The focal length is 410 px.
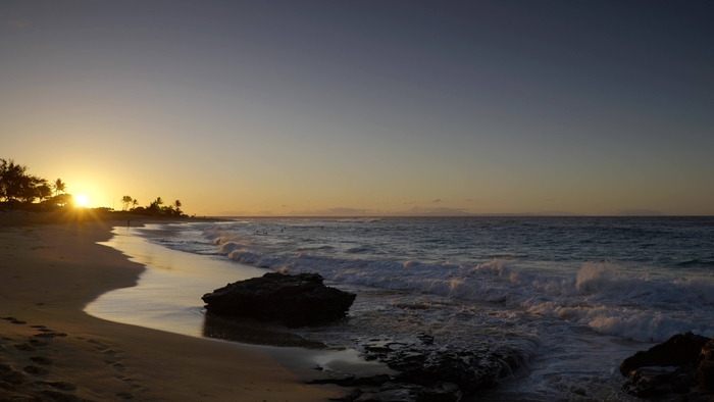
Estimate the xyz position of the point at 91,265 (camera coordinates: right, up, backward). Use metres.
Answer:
(-12.30, -3.00, -19.08)

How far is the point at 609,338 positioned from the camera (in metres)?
10.9

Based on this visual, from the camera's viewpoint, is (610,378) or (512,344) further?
(512,344)

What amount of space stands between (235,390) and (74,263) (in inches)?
656

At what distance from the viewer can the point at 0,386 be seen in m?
4.75

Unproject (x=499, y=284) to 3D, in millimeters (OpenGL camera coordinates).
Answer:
(6124, -3578, -17734)

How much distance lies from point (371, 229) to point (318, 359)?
70.5 metres

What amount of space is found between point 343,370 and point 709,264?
87.5 ft

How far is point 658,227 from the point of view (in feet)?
218

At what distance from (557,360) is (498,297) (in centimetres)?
690

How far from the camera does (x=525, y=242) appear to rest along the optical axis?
4053 centimetres

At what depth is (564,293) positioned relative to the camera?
635 inches

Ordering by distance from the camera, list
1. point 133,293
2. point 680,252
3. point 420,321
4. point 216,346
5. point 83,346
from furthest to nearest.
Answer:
1. point 680,252
2. point 133,293
3. point 420,321
4. point 216,346
5. point 83,346

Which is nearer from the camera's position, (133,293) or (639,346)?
(639,346)

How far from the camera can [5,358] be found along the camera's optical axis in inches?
224

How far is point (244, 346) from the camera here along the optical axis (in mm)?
9352

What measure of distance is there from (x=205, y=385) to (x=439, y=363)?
3.98m

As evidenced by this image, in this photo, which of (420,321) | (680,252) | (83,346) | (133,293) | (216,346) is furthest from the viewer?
(680,252)

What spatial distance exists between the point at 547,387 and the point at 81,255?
2372 cm

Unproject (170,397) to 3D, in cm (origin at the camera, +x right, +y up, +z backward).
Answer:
(-257, -271, -569)

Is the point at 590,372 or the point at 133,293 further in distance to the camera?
the point at 133,293

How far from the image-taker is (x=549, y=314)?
13234 mm

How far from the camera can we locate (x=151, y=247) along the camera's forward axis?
112 ft
